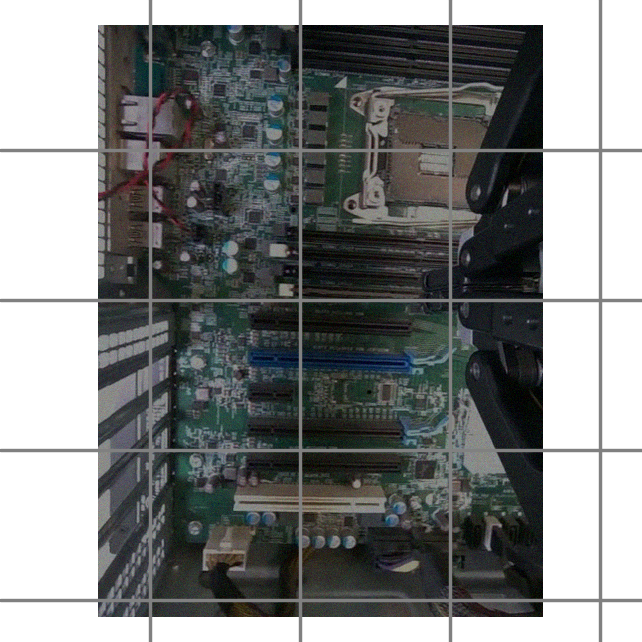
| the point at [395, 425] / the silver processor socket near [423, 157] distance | 155 mm |
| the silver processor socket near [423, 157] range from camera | 213 mm |
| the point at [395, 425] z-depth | 222 mm |
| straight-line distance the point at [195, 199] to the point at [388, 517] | 211 mm |
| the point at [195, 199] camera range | 200 mm |
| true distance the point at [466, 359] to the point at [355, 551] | 136 mm |
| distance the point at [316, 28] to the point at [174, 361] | 200 mm |
